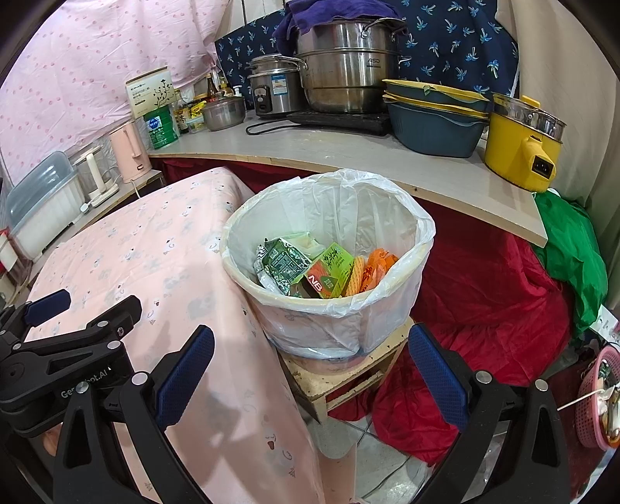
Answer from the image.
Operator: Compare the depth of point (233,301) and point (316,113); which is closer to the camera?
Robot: Point (233,301).
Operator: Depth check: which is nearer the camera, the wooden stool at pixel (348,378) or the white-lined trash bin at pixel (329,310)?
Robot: The white-lined trash bin.
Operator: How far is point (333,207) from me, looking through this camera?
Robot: Roughly 39.2 cm.
